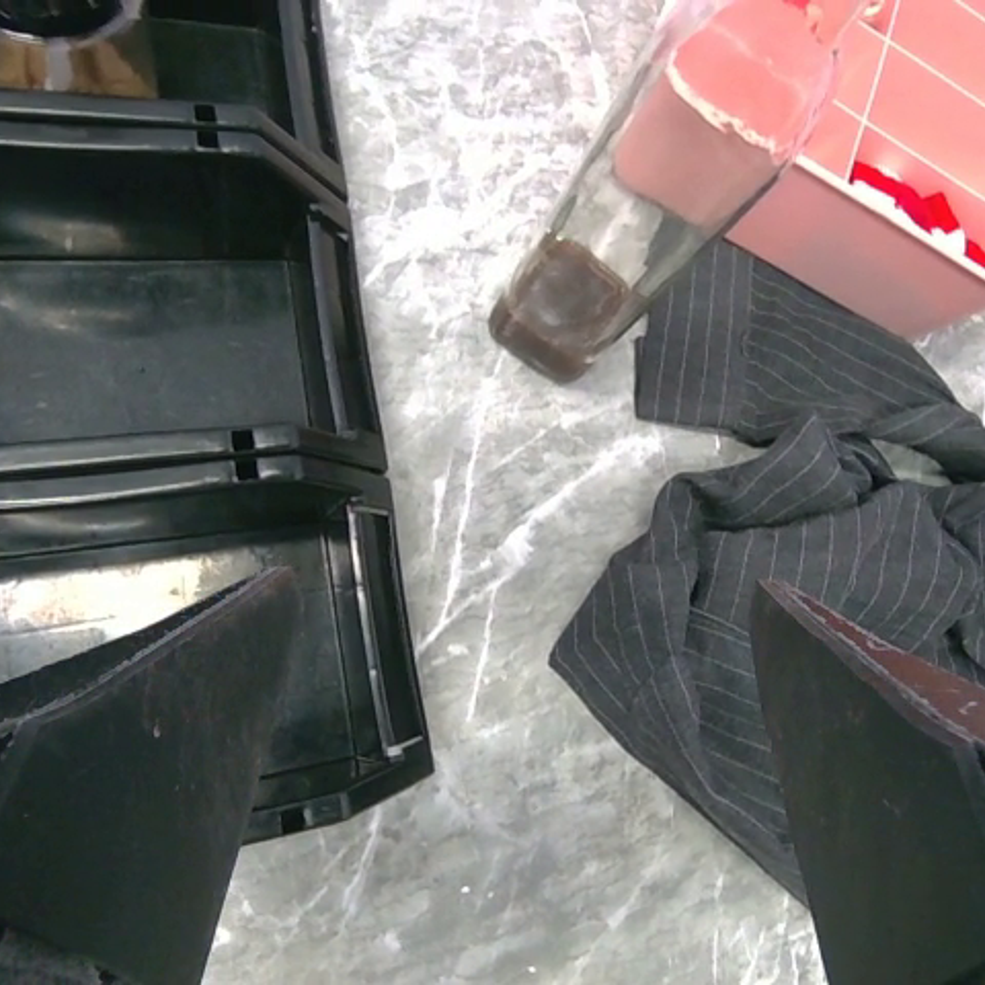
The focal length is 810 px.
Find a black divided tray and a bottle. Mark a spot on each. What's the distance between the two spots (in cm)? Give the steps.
Black divided tray: at (50, 569), depth ≈ 30.5 cm
Bottle: at (725, 97), depth ≈ 21.7 cm
Gap in the image plane ≈ 27.6 cm
Depth gap = 30.5 - 21.7 = 8.8 cm
Distance = sqrt(gap in the image plane^2 + depth gap^2) = sqrt(27.6^2 + 8.8^2) = 29.0 cm
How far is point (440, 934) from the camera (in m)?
0.33
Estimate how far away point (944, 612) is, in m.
0.37
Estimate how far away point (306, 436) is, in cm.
27.6
